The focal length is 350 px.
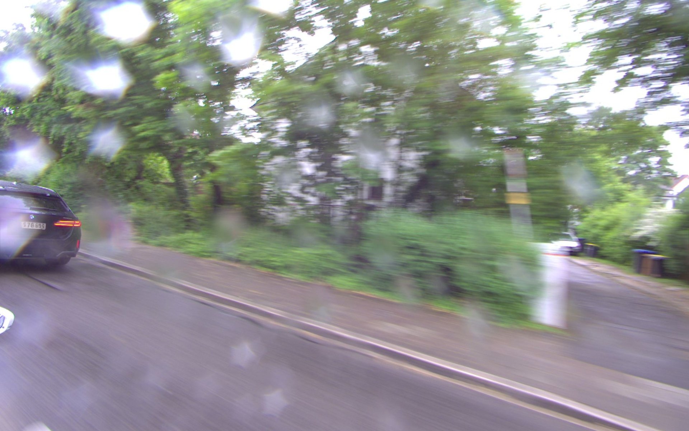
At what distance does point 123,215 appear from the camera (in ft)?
39.4

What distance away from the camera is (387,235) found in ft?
22.9

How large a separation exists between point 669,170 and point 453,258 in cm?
3149

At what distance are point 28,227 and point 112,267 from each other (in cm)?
244

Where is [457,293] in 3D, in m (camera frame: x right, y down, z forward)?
(2.32, 1.37, 7.42)

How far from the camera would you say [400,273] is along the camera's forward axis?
22.6 feet

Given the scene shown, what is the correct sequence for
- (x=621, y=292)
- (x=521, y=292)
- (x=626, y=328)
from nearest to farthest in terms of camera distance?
(x=521, y=292)
(x=626, y=328)
(x=621, y=292)

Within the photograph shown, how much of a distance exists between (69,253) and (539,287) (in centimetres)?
849

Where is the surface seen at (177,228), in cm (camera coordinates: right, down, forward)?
(-563, 11, 1178)

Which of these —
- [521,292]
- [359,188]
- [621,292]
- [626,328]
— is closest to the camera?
[521,292]

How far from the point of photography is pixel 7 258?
5456 millimetres

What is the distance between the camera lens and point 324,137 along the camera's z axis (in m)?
7.66

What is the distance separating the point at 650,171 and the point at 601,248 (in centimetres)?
950

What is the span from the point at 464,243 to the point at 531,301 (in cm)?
154

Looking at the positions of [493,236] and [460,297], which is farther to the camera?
[460,297]

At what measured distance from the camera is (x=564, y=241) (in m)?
8.45

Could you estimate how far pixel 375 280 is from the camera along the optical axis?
7.45 meters

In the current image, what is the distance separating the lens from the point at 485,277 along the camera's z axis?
19.9 ft

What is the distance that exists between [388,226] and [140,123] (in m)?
8.54

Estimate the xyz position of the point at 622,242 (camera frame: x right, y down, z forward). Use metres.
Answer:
(14.15, 0.88, 18.16)

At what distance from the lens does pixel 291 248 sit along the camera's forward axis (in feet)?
29.4

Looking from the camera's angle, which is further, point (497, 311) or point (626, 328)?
point (626, 328)

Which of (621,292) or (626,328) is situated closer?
(626,328)
